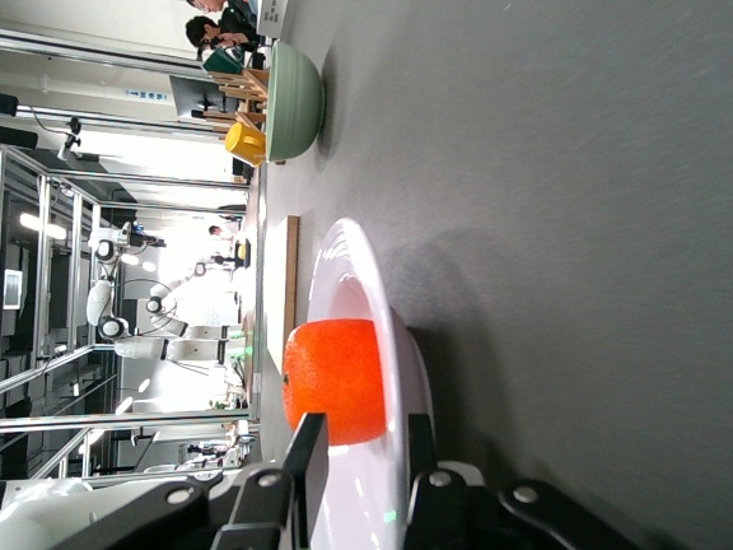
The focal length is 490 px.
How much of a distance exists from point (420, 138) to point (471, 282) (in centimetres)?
9.6

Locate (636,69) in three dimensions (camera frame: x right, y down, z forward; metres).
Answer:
(0.064, -0.048, 0.112)

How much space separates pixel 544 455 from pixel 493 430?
29 mm

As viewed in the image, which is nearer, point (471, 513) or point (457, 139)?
point (471, 513)

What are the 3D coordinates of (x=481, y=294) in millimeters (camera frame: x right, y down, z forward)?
(43, 7, 181)

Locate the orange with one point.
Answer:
[336,381]

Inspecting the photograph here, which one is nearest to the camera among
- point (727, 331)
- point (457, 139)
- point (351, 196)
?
point (727, 331)

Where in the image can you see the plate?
(358, 285)

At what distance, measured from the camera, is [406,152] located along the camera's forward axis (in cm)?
27.0

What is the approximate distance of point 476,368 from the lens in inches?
7.20

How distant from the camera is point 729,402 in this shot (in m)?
0.09

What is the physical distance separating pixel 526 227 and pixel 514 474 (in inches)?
3.12

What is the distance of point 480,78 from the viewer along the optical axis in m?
0.19

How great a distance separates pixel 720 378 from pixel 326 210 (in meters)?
0.43

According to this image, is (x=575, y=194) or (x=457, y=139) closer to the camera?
(x=575, y=194)

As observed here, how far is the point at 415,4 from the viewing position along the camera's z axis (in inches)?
10.49

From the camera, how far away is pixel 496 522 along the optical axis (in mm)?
107

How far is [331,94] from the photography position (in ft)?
1.66

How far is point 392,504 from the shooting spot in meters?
0.15
